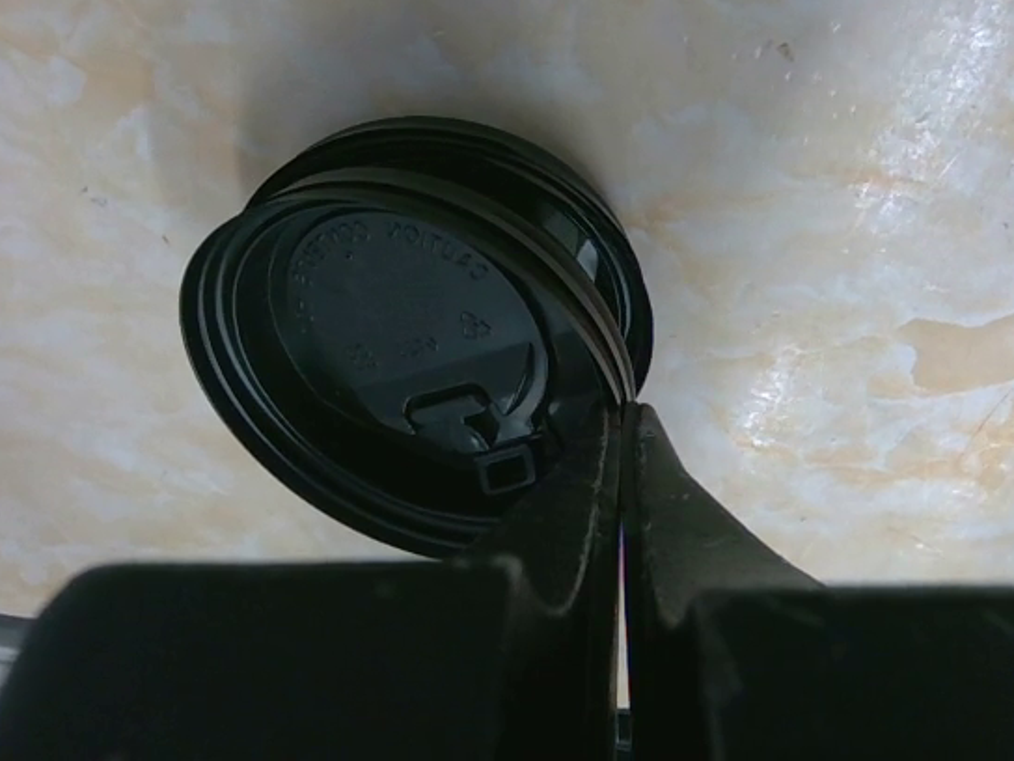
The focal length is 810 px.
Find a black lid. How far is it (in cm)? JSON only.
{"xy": [420, 321], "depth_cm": 15.6}
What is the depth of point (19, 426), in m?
0.247
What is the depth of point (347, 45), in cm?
16.2
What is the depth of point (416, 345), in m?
0.160
